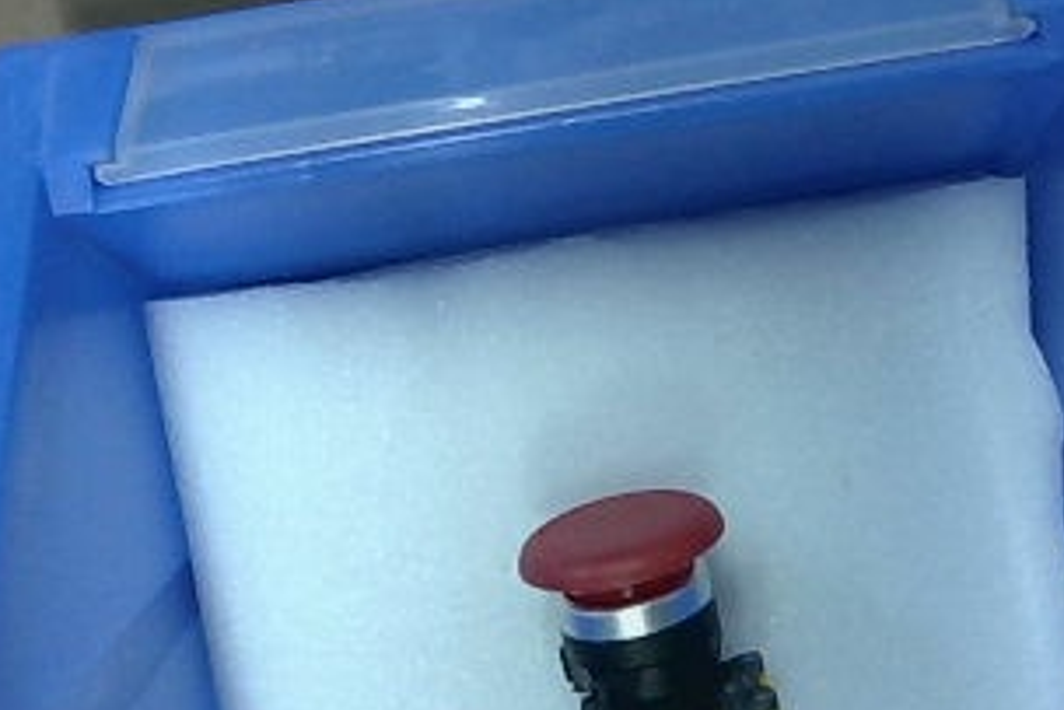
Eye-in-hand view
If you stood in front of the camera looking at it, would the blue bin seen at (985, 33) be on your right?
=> no
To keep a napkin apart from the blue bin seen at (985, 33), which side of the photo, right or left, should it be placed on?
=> left
